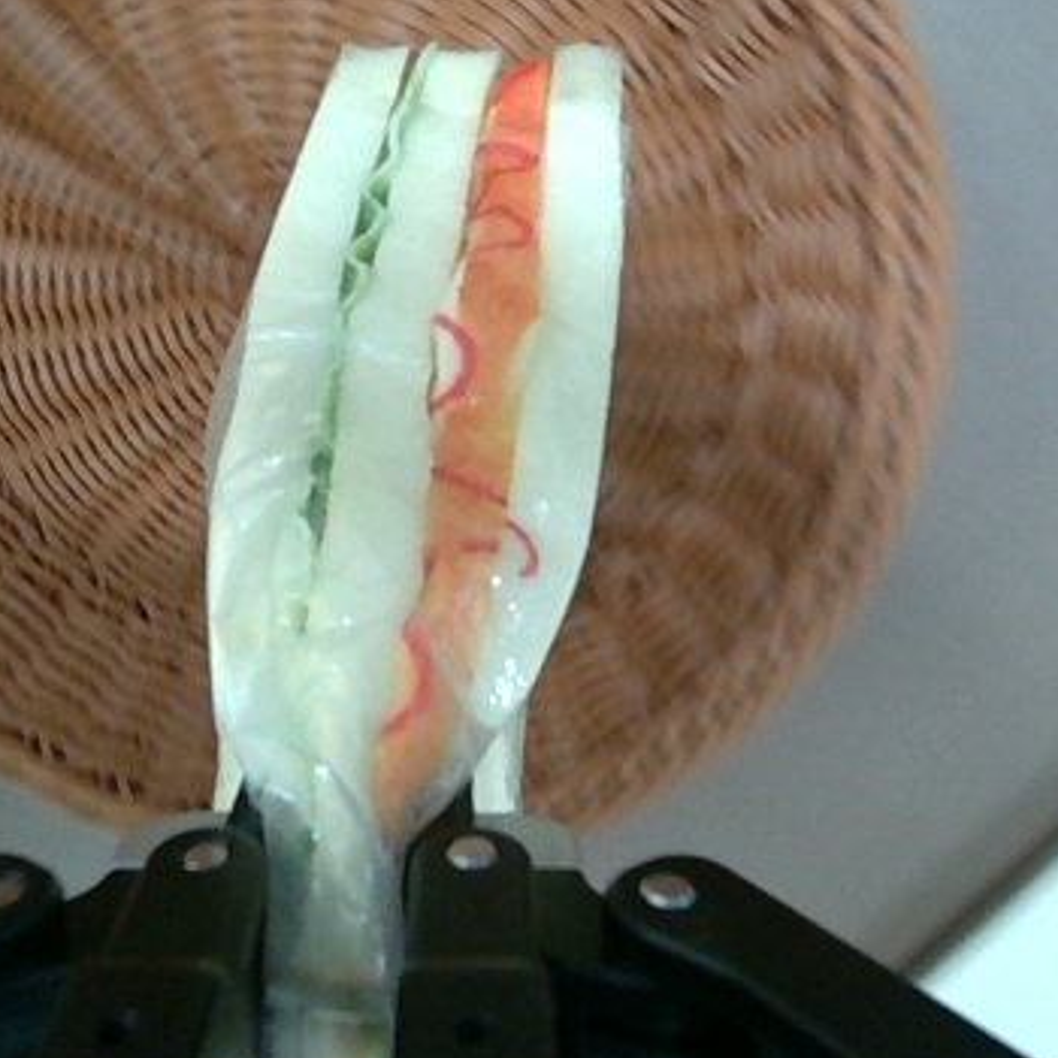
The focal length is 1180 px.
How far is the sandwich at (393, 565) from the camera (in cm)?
14.1
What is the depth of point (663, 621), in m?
0.291
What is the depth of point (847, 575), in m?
0.259
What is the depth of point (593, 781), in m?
0.280
